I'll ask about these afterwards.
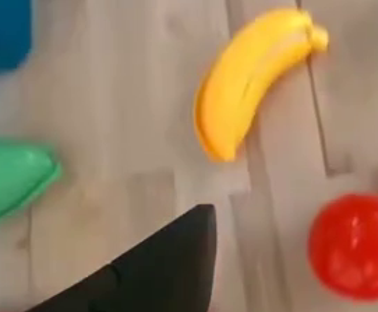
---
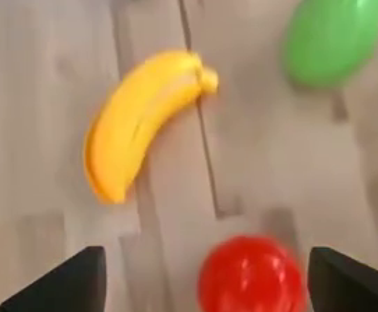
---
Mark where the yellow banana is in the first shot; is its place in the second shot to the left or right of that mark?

Left

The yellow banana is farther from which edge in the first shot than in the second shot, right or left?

Left

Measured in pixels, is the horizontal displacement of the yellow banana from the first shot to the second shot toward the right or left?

Left

